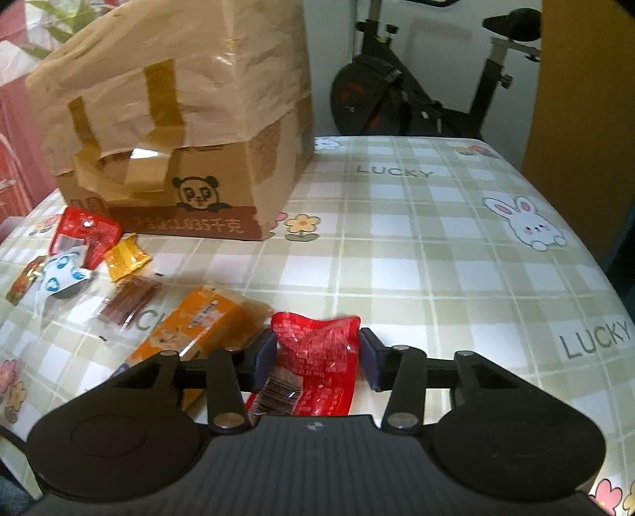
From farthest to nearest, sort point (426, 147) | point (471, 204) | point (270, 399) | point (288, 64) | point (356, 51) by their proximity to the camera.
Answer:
point (356, 51), point (426, 147), point (471, 204), point (288, 64), point (270, 399)

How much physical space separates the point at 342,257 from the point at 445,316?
0.087 metres

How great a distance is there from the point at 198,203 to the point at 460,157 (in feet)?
1.101

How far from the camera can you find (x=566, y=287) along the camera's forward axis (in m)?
0.170

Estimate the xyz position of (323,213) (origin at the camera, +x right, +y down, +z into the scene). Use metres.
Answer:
(0.008, -0.044, 0.267)

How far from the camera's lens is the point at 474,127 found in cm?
84.7

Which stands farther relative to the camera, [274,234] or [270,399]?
[274,234]

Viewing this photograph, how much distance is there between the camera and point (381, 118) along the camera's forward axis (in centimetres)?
116.3

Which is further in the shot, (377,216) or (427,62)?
(427,62)

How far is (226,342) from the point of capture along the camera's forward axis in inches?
5.83

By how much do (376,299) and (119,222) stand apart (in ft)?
0.879

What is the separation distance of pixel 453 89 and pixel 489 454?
54.72 inches

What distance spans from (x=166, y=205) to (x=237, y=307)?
0.455 feet

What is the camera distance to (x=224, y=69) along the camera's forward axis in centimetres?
14.8

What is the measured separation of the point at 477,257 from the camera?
0.205 metres

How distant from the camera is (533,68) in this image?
0.664 m

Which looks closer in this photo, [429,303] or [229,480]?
[229,480]

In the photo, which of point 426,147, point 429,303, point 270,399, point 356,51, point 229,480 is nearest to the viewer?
point 229,480

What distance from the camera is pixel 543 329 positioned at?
5.87 inches

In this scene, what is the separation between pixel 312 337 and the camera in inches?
5.19

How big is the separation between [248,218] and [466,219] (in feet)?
0.624

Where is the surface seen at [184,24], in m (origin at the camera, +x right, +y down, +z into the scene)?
(-0.081, -0.148, 0.126)

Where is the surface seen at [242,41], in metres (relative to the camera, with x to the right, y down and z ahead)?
(-0.045, -0.138, 0.144)
